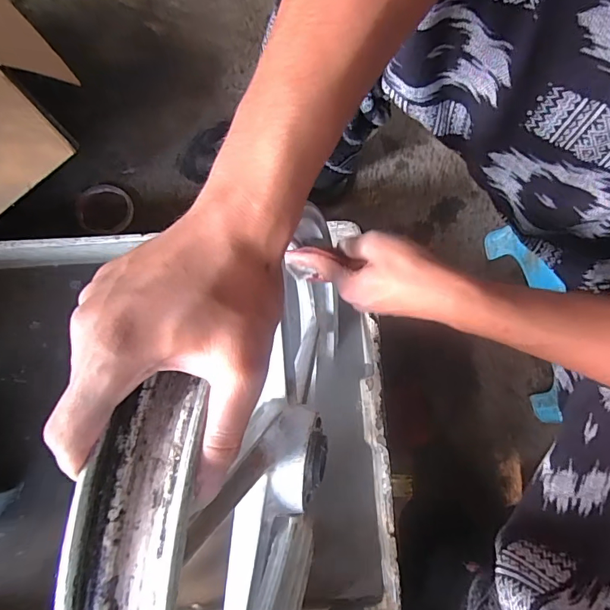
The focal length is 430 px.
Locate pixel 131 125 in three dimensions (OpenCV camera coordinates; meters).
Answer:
(-0.288, -0.298, 0.716)

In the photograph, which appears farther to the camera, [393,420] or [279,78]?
[393,420]

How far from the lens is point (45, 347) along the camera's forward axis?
0.60 meters

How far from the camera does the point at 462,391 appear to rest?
0.63m

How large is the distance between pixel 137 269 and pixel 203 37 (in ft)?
2.36

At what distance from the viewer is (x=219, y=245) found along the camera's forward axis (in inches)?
7.35

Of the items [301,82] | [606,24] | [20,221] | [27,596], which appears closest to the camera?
[301,82]

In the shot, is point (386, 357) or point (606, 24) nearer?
point (606, 24)

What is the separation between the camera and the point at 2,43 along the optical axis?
0.56 m

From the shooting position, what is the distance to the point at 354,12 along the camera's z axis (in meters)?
0.17

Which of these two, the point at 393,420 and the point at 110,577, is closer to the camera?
the point at 110,577

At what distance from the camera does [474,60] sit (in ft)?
1.00

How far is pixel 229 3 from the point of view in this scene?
0.75m

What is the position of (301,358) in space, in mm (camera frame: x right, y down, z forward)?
(-4, 62, 495)

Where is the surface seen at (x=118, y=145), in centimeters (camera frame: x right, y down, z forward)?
(-30.5, -26.1, 70.5)

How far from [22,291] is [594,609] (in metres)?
0.69

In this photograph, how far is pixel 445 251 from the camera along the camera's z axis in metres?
0.67

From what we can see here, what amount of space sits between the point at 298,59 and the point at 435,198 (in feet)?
1.81

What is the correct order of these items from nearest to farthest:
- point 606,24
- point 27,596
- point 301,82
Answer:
point 301,82
point 606,24
point 27,596

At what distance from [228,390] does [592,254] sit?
40.3 centimetres

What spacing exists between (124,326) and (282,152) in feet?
0.31

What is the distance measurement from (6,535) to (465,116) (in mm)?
726

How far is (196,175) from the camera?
683 mm
